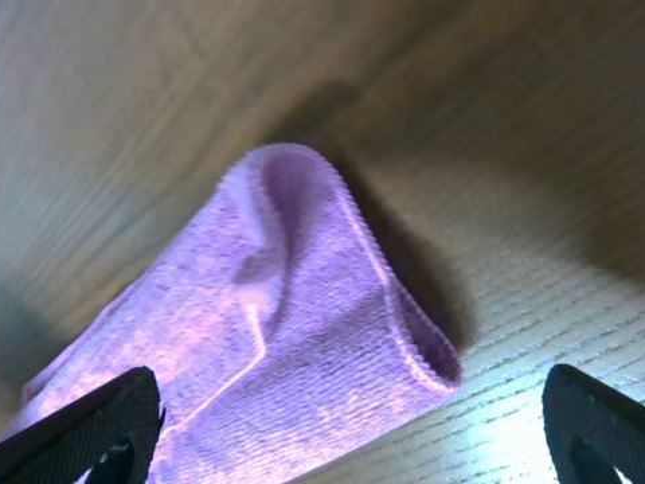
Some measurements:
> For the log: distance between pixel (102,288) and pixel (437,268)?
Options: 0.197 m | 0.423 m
0.197 m
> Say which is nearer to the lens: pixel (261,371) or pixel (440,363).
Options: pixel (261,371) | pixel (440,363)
pixel (440,363)
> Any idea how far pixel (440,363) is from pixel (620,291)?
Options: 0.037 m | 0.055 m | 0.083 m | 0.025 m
0.055 m
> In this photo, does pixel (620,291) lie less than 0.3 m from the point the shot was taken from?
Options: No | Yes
Yes
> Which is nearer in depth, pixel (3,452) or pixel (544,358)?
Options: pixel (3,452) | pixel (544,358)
pixel (3,452)
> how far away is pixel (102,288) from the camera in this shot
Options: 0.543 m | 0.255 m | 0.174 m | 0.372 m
0.255 m
